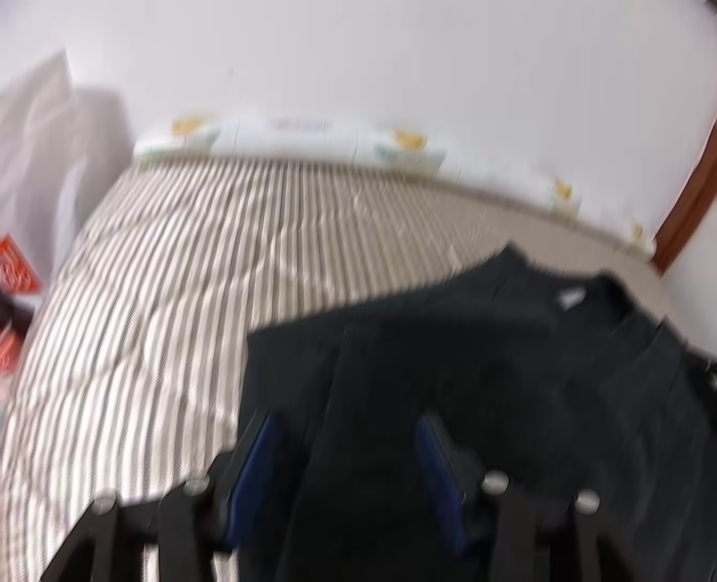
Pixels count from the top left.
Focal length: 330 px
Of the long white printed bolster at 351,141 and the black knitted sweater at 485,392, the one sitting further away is the long white printed bolster.
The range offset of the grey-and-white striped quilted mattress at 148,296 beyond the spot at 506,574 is 14 centimeters.
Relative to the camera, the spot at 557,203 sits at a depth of 38 centimeters.
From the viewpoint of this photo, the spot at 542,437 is 15 centimeters away.
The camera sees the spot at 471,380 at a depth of 17 centimeters.
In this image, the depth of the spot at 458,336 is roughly 18 centimeters.
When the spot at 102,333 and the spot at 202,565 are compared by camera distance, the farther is the spot at 102,333.
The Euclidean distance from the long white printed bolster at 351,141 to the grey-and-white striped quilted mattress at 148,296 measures 24 centimeters.
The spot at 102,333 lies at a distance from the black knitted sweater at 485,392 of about 23 centimeters.
